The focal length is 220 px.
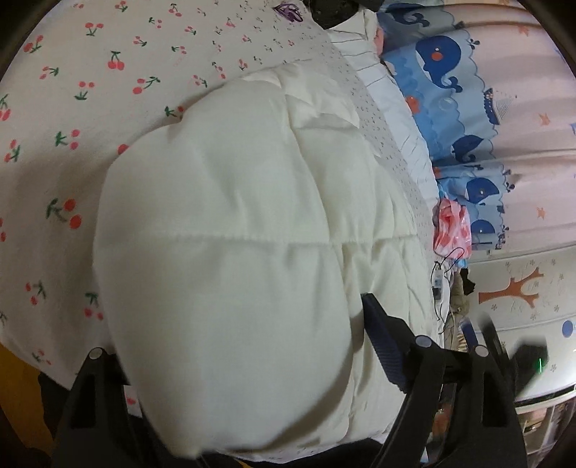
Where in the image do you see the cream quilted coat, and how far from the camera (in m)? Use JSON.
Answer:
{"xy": [230, 252], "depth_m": 0.078}

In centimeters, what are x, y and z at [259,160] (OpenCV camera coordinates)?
(-1.4, -3.8, 9.8)

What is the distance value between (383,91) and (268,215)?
76.9 centimetres

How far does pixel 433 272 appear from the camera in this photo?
0.810 meters

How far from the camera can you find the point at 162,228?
6.5 cm

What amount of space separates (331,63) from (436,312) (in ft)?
3.187

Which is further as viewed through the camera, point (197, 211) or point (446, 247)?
point (446, 247)

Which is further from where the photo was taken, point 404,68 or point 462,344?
point 462,344

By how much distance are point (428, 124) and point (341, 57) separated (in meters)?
0.693

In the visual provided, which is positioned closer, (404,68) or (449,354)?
(449,354)

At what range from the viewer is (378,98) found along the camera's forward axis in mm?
545

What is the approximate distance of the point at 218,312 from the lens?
68 mm

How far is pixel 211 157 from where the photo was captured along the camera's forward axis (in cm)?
8.3

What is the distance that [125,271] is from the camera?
58 millimetres

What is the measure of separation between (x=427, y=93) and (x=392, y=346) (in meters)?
1.131

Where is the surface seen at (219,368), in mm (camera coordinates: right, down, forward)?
(-23, 41, 61)

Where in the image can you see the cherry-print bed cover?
(72,108)

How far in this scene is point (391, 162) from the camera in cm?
51.8

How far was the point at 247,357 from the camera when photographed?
6.9 cm
